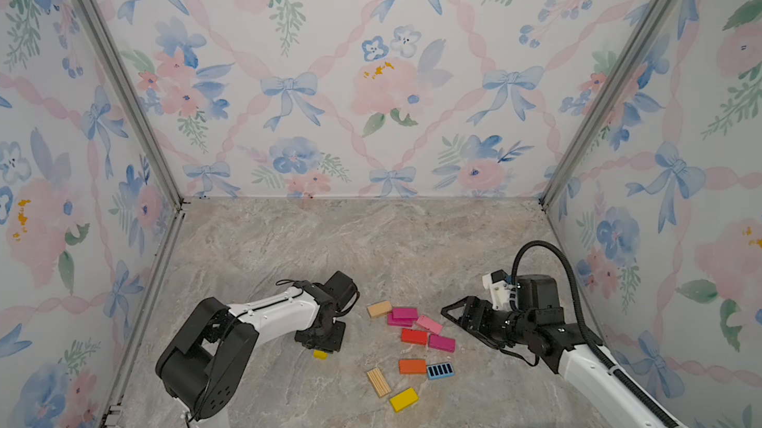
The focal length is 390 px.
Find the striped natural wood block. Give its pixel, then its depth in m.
(380, 384), 0.861 m
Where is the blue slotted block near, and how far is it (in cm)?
(444, 370), 88.3 cm
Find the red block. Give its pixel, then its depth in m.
(410, 335), 0.946 m
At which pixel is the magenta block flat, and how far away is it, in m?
(436, 341), 0.935 m
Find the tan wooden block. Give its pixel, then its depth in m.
(377, 309), 0.986 m
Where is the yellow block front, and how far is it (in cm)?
(409, 397), 85.2 cm
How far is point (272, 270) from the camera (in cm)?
106.9
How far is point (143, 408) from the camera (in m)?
0.840
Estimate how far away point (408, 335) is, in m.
0.947
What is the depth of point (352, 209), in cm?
121.6
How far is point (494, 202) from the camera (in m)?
1.236
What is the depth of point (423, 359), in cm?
91.2
